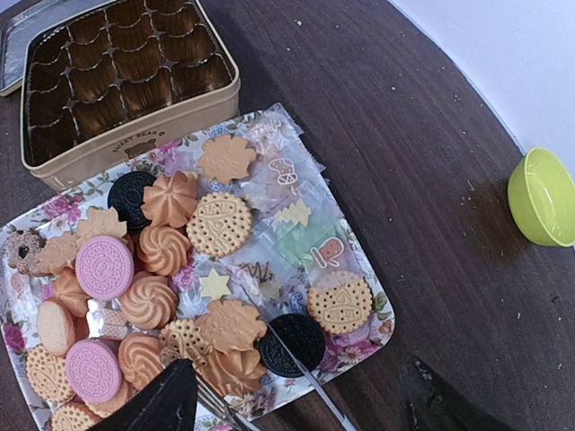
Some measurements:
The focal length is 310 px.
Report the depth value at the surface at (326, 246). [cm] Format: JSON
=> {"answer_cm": 22.0}
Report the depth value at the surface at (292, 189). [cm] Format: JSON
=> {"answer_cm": 22.5}
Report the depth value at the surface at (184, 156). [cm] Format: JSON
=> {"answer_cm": 23.2}
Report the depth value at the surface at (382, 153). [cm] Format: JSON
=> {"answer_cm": 27.3}
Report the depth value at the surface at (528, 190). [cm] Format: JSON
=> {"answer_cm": 23.1}
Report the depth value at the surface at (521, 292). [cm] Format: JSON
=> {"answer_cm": 25.3}
